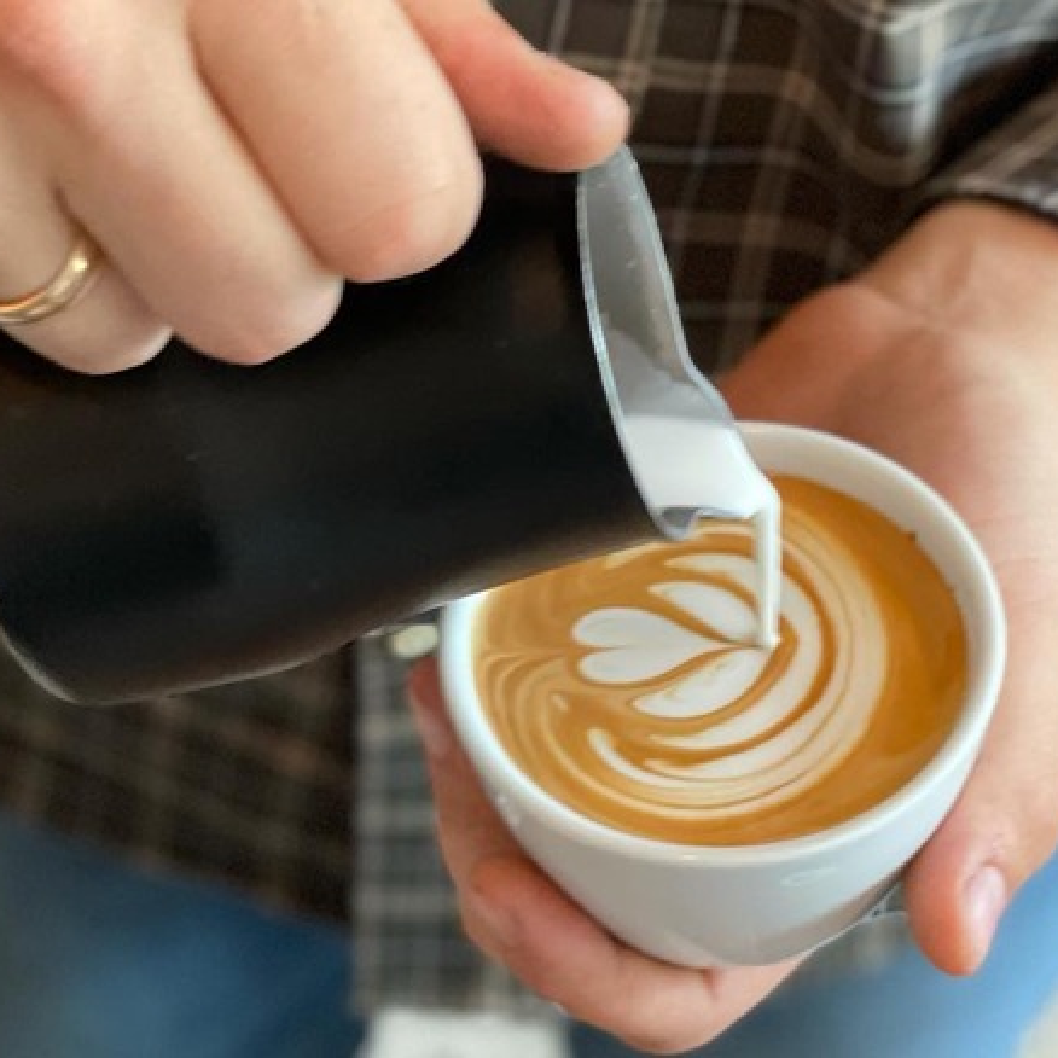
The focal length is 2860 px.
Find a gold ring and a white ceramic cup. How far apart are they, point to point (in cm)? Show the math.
Gold ring: pixel (47, 293), depth ~ 39.7 cm
White ceramic cup: pixel (769, 873), depth ~ 45.3 cm
Gap across the image ~ 13.4 cm
Depth gap = 45.3 - 39.7 = 5.6 cm
Total distance = sqrt(gap across the image**2 + depth gap**2) = sqrt(13.4**2 + 5.6**2) = 14.5 cm
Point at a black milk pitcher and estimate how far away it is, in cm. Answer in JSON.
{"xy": [327, 450], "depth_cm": 40.8}
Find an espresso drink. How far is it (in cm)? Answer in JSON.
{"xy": [711, 687], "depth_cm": 50.4}
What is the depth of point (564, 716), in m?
0.500
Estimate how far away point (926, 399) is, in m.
0.532
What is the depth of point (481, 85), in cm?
39.7
